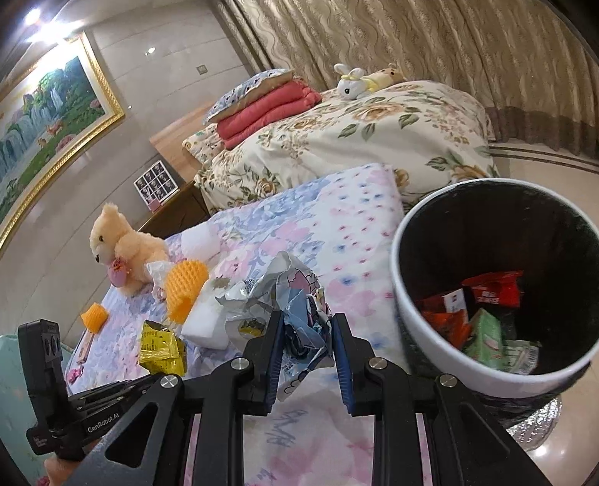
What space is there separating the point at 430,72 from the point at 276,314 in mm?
1791

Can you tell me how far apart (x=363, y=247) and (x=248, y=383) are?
0.629 ft

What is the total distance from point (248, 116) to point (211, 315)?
1229mm

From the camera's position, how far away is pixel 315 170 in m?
0.799

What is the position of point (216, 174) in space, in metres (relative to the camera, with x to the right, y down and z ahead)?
(-0.473, -0.392, 1.254)

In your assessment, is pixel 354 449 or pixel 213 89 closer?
pixel 354 449

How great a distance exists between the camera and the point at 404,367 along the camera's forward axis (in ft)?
0.435

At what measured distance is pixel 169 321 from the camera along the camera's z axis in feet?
0.979

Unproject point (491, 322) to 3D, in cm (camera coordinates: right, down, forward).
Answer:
(19.1, 7.5, 16.9)

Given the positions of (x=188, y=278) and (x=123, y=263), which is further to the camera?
(x=123, y=263)

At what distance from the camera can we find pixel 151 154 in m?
1.386

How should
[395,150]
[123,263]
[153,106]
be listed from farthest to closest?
[153,106]
[395,150]
[123,263]

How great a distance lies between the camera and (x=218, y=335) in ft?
0.681

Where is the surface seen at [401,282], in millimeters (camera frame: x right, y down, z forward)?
(66, 25, 142)

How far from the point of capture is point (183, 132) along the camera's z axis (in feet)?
4.652

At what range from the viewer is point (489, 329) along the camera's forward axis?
0.162 meters

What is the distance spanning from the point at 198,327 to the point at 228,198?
44.43 inches

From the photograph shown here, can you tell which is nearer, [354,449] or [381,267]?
[354,449]

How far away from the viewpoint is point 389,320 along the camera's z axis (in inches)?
6.40

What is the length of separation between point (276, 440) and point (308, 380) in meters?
0.053

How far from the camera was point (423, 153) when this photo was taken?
1.776 ft

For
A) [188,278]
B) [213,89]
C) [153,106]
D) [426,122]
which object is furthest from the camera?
[213,89]

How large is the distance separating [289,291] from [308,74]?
6.652 ft
